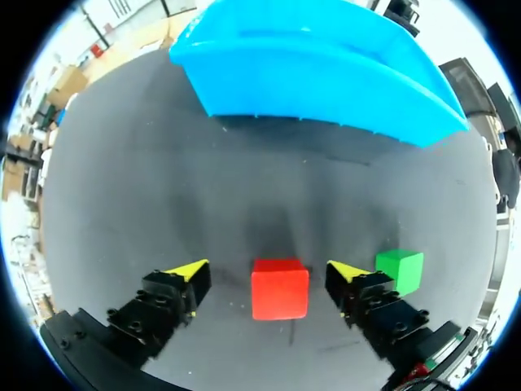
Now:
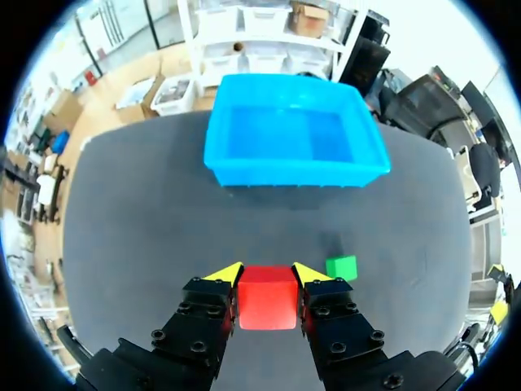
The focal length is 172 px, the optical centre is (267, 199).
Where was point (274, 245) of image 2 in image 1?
[296, 222]
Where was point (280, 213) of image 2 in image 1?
[310, 166]
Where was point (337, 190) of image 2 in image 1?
[393, 144]
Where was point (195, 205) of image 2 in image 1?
[169, 149]
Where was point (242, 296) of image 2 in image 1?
moved
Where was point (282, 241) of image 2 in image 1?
[310, 215]
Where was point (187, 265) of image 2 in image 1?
[150, 245]
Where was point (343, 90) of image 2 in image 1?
[390, 26]
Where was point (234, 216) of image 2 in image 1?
[228, 165]
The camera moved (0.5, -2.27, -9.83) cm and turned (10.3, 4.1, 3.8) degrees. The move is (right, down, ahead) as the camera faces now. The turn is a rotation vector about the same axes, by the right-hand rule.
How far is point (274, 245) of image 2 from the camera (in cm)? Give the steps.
Same point in image 1: (296, 222)
Lens distortion: small
Without the rotation = (296, 222) rotated by (-10.3, -4.1, -3.8) degrees = (287, 253)
Parallax in x = 287 − 274 = 13 px
Pixels from centre = 287 − 267 = 20 px
Depth = (focal length × move right − pixels from centre × move ahead) / parallax = (172 × 0.5 − 20 × (-9.83)) / 13 = (86 − (-196.6)) / 13 = 282.6 / 13 = 21.7 cm
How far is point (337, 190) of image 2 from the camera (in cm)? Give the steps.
Same point in image 1: (393, 144)
Lens distortion: too large to triangulate
Depth ≈ 24.3 cm
